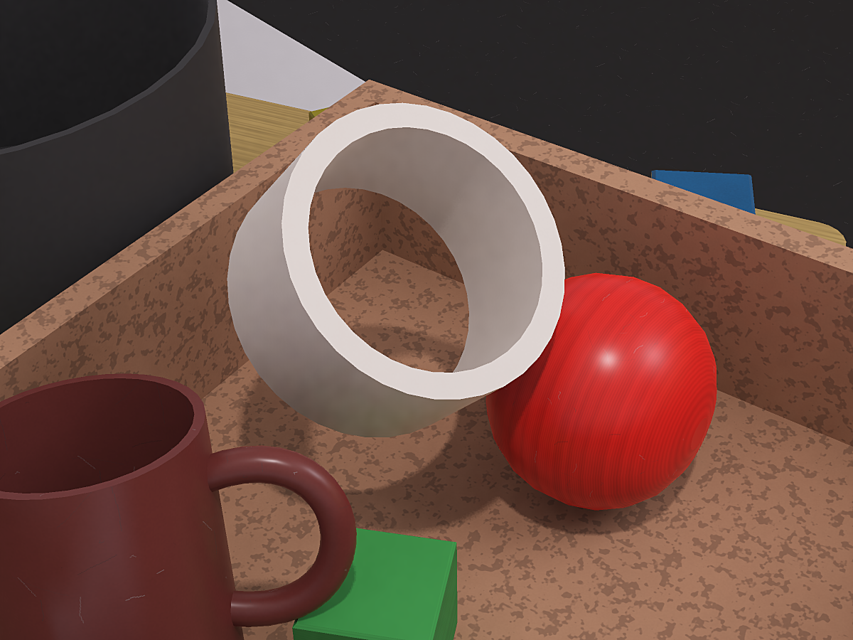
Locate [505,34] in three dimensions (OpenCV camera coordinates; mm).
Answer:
(153, -552, 2687)

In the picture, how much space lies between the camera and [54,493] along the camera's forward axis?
339 millimetres

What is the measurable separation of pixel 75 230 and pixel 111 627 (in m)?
0.168

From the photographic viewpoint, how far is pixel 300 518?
1.548 ft

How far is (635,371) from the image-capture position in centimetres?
42.3

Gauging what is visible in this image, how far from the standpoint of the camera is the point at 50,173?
45.8 centimetres

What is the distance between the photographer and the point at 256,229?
0.408m

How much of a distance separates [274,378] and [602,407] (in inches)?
3.93

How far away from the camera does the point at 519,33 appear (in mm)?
2690

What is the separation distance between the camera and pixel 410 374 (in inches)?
15.33

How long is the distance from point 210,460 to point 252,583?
0.311ft

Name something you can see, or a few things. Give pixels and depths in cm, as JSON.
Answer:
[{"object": "mug", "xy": [143, 520], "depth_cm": 34.8}]

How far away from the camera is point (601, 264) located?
1.701 ft

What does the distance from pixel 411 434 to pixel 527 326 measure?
10.4 cm

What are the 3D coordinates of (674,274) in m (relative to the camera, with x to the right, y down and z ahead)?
(0.089, -0.016, 0.500)

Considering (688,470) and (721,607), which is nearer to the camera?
(721,607)

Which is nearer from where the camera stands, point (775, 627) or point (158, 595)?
point (158, 595)

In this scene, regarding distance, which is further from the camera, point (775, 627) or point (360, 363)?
point (775, 627)
